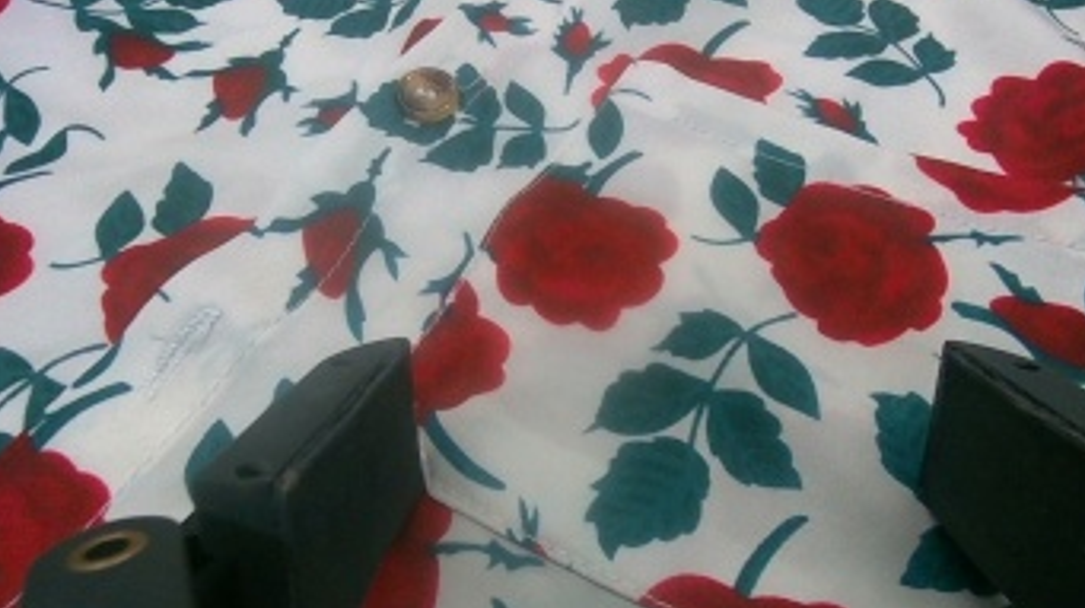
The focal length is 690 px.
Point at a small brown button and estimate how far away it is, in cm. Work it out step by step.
Position in the image: (427, 97)
Edge pixels: (402, 95), (459, 95)
Apparent size = 459 - 402 = 57 px
Physical size ≈ 1.2 cm
Distance = focal length · physical size / apparent size = 690 · 1.2 / 57 = 14.5 cm
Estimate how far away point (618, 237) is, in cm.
12.6
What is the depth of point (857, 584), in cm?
9.5
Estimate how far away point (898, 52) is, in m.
0.154
